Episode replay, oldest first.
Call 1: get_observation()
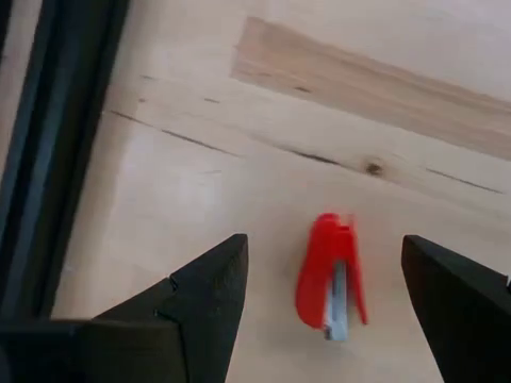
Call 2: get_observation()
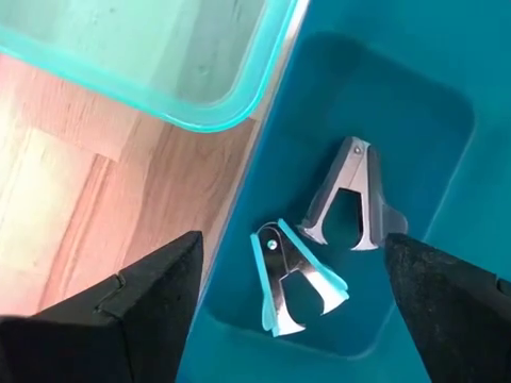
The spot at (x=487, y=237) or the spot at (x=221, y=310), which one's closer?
The spot at (x=487, y=237) is closer to the camera.
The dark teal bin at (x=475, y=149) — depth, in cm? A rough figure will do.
Somewhere near 19 cm.
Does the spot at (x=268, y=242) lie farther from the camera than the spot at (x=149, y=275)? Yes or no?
Yes.
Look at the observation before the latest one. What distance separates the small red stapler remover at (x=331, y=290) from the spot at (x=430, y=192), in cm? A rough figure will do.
~5 cm
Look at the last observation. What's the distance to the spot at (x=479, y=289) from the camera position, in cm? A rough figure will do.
7 cm from the camera.
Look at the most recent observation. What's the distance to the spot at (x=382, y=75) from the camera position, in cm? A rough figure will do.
Roughly 18 cm.
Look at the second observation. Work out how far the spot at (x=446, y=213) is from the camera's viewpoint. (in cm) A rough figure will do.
Looks like 19 cm.
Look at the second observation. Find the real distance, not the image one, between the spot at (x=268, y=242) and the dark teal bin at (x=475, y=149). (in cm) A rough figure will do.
The distance is about 13 cm.
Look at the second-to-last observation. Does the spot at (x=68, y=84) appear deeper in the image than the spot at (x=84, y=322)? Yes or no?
Yes.
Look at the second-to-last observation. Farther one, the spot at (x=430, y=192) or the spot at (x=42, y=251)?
It would be the spot at (x=42, y=251).
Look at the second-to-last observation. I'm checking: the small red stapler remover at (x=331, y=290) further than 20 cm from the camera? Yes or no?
No.
